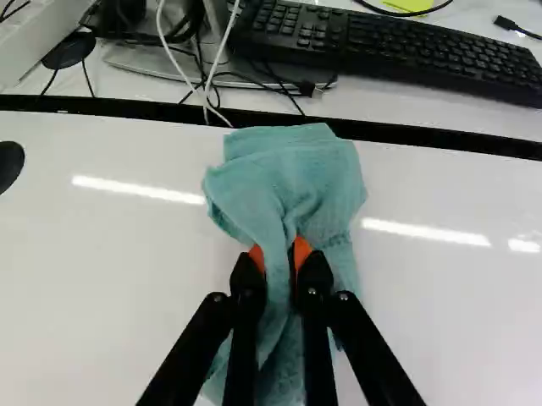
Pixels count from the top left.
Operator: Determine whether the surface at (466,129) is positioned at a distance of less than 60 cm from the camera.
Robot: yep
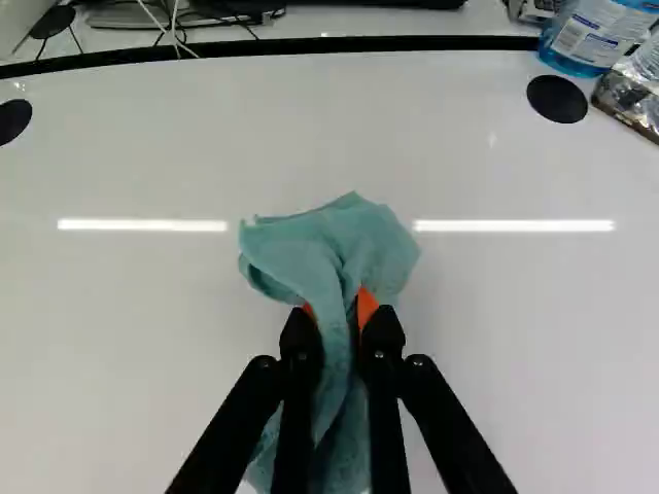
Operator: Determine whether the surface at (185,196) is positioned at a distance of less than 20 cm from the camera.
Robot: nope
